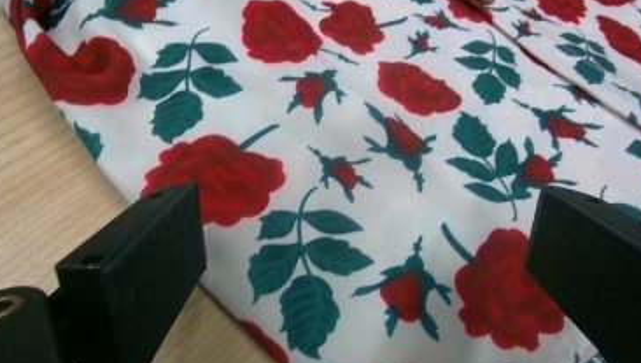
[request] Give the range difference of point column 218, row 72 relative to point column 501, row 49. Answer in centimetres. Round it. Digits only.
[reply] -3
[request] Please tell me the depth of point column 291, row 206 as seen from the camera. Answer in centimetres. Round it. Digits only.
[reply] 11
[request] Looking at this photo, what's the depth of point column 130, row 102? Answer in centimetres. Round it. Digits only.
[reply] 12
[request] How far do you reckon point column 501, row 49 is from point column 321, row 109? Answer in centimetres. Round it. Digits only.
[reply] 9
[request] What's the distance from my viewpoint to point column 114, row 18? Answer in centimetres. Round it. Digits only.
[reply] 13
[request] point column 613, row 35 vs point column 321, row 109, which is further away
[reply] point column 613, row 35
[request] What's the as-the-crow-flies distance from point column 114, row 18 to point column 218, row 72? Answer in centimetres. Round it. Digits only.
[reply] 4
